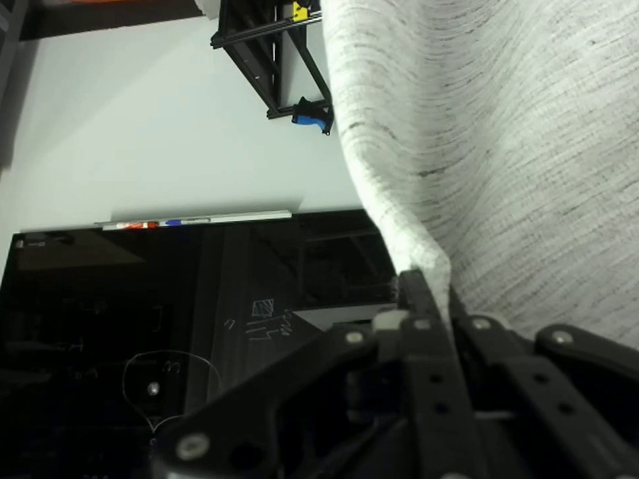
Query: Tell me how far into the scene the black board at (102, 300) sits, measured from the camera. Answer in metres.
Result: roughly 1.50 m
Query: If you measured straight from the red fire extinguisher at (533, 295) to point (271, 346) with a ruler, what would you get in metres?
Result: I can't find the red fire extinguisher in this picture.
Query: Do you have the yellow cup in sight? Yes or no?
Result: no
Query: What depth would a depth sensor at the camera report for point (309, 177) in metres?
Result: roughly 1.49 m
